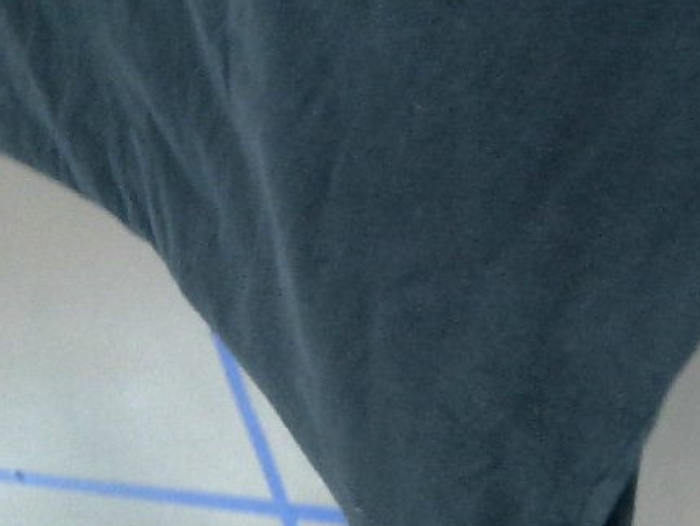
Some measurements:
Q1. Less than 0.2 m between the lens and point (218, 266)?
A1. no

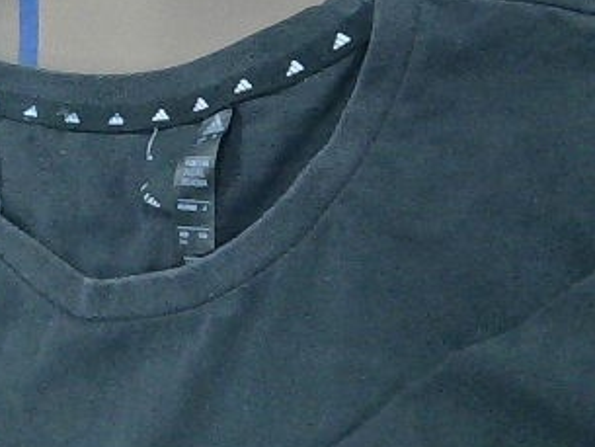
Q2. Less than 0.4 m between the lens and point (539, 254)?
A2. yes

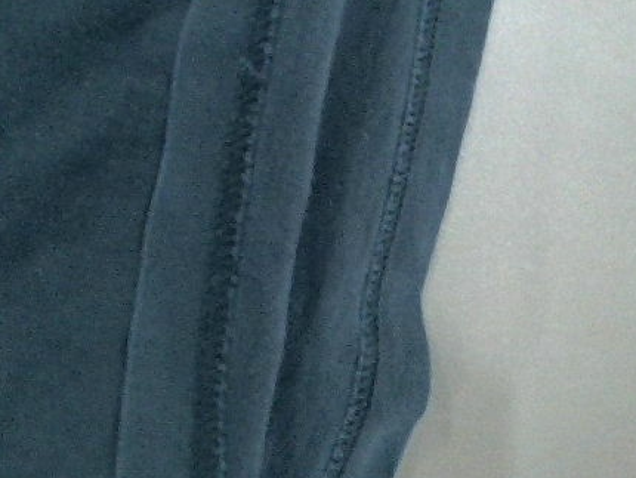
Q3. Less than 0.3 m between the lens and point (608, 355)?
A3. yes

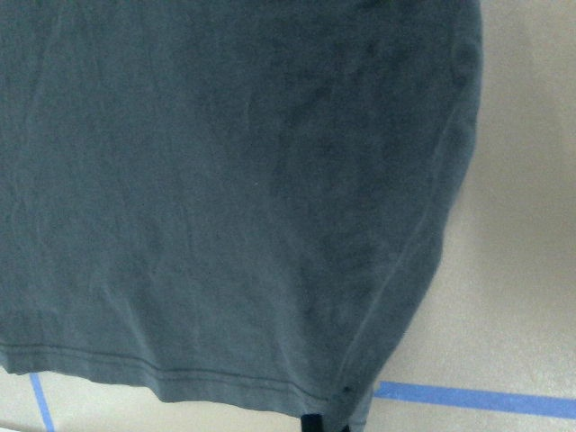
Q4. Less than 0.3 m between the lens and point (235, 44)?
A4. yes

